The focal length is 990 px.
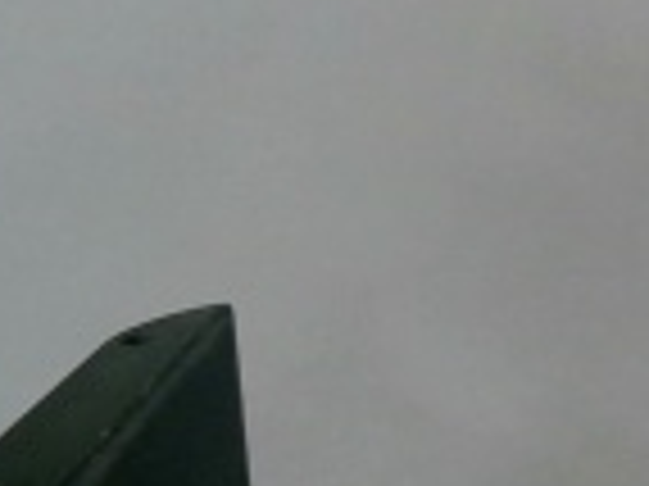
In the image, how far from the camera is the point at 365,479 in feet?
0.45

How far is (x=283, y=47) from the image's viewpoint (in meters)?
0.18

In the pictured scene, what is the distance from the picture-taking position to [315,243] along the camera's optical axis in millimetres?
159

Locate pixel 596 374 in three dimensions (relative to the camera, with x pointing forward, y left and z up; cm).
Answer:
(13.4, -3.8, -1.8)

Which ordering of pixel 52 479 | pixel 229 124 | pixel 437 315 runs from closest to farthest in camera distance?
pixel 52 479
pixel 437 315
pixel 229 124

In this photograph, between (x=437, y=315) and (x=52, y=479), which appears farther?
(x=437, y=315)

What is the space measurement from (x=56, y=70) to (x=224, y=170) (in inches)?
1.76

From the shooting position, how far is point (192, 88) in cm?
18.5

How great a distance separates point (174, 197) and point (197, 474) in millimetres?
89

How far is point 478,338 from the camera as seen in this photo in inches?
5.59

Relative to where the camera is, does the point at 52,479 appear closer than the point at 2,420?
Yes

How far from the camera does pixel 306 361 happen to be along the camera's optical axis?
5.84 inches

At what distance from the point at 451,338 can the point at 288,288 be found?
0.091ft

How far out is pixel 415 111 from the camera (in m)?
0.17

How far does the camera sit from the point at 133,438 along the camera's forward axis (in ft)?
0.26

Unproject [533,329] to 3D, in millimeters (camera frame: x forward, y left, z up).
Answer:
(140, -30, -12)

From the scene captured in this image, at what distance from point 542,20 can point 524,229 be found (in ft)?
0.14

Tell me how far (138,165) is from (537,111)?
0.07m

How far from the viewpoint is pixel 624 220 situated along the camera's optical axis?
0.477 feet

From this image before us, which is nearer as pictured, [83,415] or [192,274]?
[83,415]

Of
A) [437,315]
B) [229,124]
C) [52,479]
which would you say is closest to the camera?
[52,479]

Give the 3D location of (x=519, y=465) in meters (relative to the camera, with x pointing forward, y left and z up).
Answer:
(0.130, -0.026, -0.030)

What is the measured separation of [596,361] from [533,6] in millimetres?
70
